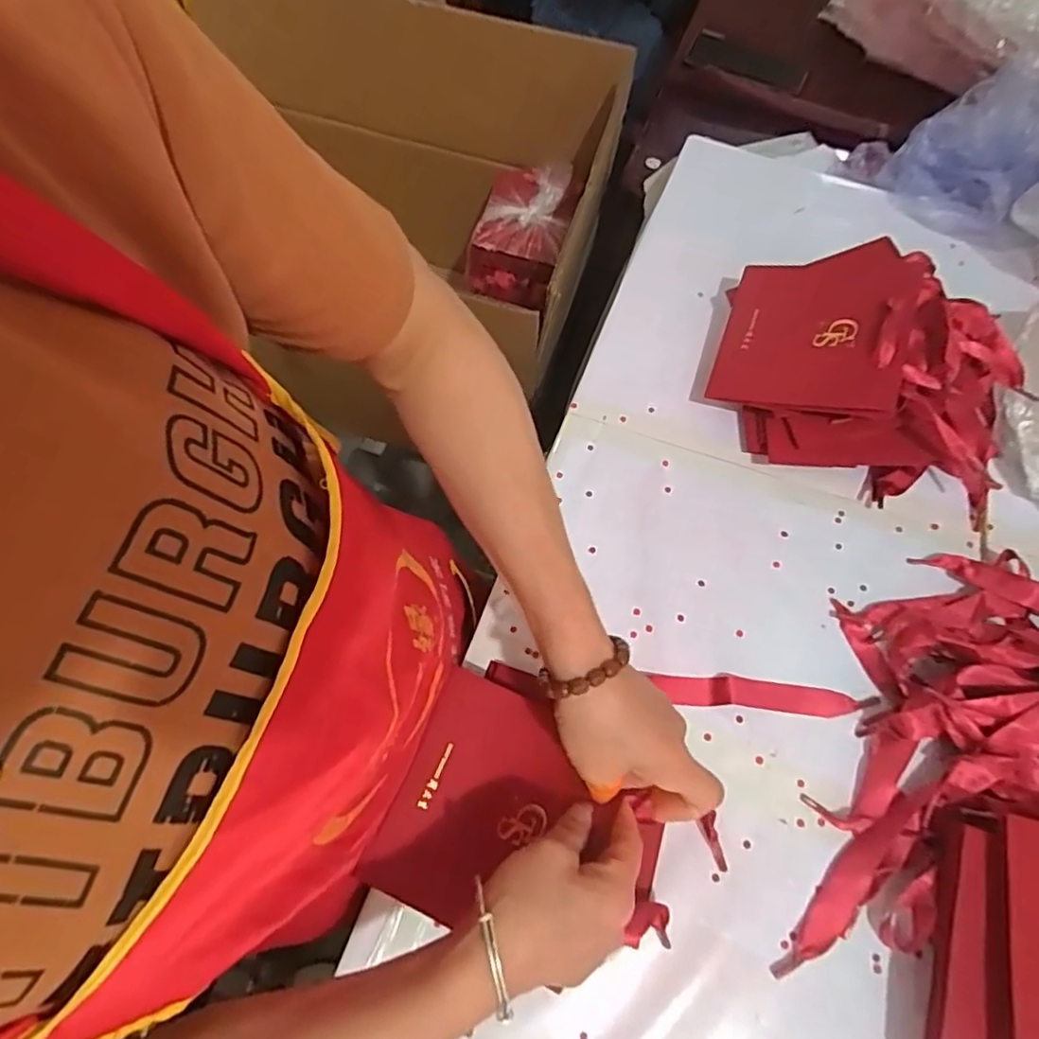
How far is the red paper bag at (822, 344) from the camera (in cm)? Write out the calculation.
Endpoints: (710, 370), (900, 370)
Real span ≈ 15.5 cm
Apparent span = 900 − 710 = 190 px
Focal length ≈ 620 px
Depth = focal length × real span / apparent span = 620 × 15.5 / 190 = 50.6 cm
